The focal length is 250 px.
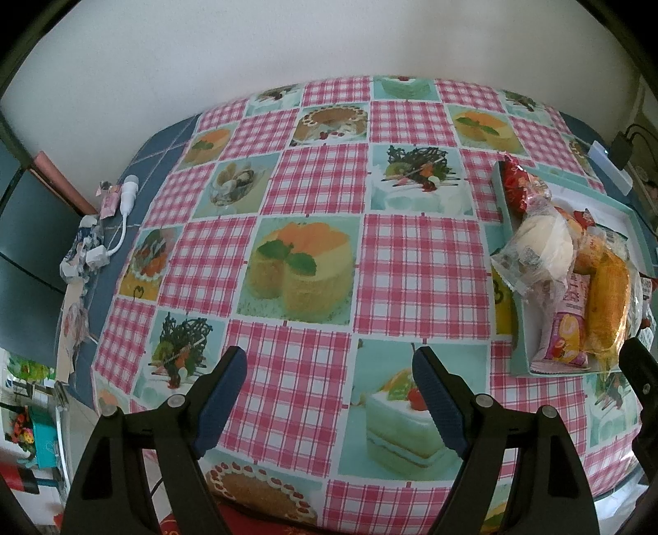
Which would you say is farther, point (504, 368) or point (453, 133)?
point (453, 133)

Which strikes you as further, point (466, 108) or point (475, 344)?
point (466, 108)

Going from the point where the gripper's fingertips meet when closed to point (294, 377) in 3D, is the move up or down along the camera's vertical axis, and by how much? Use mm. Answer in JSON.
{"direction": "down", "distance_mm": 46}

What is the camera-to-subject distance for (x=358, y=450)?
16.3 centimetres

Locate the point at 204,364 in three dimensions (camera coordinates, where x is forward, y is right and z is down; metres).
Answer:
(0.223, -0.124, 0.082)

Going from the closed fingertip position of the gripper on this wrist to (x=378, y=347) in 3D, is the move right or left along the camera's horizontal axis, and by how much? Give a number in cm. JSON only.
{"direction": "right", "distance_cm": 4.2}

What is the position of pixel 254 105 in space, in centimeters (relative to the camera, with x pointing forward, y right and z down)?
(39.7, -14.6, -35.1)

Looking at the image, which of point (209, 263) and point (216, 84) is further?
point (216, 84)

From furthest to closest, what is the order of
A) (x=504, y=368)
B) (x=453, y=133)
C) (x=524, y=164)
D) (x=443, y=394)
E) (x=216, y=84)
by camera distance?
(x=216, y=84)
(x=453, y=133)
(x=524, y=164)
(x=504, y=368)
(x=443, y=394)

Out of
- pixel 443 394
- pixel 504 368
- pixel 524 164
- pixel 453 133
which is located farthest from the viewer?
pixel 453 133

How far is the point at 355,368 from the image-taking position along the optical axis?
0.20 metres

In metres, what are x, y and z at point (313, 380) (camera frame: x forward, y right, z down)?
(0.199, -0.012, 0.081)

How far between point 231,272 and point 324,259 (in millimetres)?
103

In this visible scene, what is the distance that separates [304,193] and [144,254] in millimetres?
263

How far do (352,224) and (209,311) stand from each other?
17.6 cm

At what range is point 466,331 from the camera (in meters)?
0.19

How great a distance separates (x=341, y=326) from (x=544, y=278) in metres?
0.17

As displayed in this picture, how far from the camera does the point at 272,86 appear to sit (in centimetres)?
43.3

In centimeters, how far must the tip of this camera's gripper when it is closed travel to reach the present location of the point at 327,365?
8.0

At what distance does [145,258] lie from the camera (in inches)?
12.17

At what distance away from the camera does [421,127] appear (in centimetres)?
29.8

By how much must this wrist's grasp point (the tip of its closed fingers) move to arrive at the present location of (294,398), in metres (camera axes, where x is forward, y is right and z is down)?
(0.063, -0.027, 0.062)

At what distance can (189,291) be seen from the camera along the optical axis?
10.40 inches

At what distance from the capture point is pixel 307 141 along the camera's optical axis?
0.33 meters

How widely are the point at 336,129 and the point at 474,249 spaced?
25.8cm

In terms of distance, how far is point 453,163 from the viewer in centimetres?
26.2

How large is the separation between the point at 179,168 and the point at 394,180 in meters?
0.39
